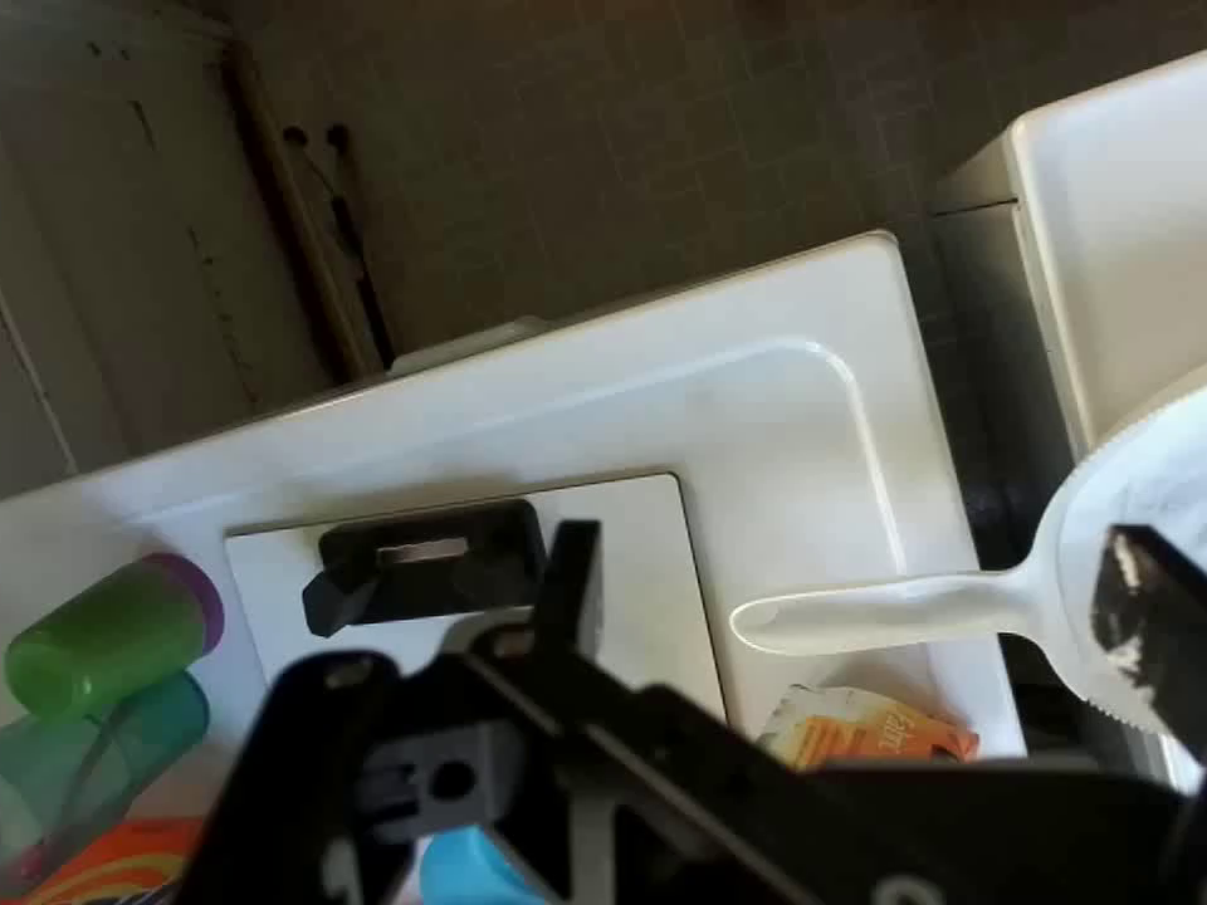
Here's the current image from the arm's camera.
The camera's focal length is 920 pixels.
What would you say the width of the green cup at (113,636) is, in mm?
70 millimetres.

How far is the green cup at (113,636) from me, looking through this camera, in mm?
547 millimetres.

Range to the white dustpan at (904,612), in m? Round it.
0.43 metres.

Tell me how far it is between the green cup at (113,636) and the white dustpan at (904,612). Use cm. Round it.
46 centimetres.

